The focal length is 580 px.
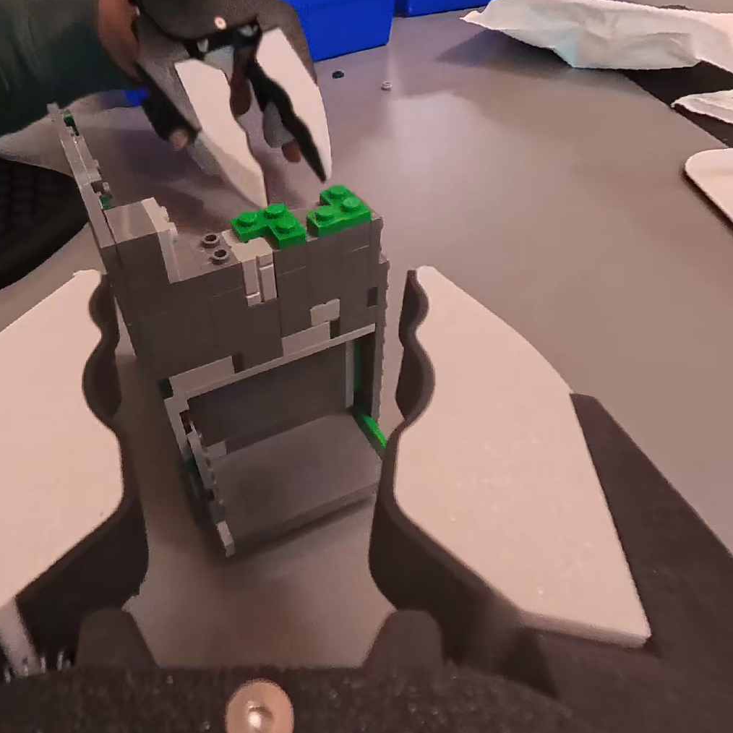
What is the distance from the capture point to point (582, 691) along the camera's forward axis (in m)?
0.06

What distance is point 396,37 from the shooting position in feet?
1.88

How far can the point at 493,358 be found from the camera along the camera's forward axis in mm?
104

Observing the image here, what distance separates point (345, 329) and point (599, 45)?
0.43m

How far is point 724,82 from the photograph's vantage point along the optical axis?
48.7cm

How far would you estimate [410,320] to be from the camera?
0.404 ft

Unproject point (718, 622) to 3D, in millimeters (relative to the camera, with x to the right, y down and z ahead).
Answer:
(35, 25, 71)

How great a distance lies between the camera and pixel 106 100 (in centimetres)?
47.9

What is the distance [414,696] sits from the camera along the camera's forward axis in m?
0.06

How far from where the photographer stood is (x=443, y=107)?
46.2 centimetres

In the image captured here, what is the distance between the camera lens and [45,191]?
0.34 meters

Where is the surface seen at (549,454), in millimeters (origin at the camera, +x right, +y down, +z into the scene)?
(23, 11, 87)

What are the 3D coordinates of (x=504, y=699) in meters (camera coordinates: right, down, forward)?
(0.011, 0.028, 0.057)
